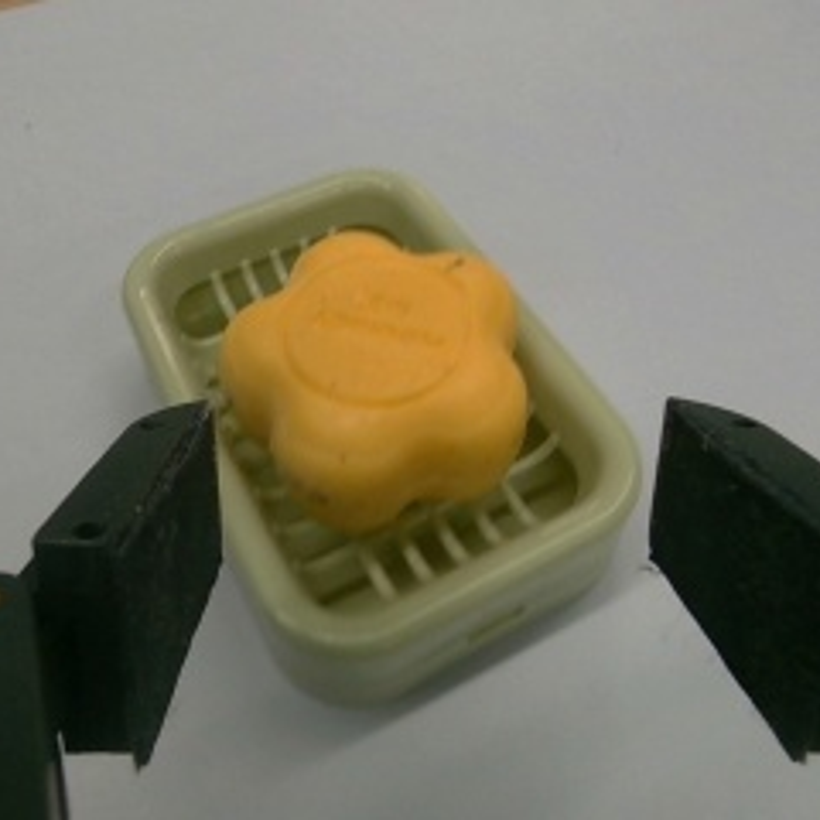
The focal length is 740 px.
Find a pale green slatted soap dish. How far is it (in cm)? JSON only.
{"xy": [367, 644], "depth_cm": 13.5}
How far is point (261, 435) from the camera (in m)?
0.153
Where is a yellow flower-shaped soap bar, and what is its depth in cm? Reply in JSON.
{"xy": [370, 377], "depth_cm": 14.1}
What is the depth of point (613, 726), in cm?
15.3
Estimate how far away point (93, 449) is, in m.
0.194
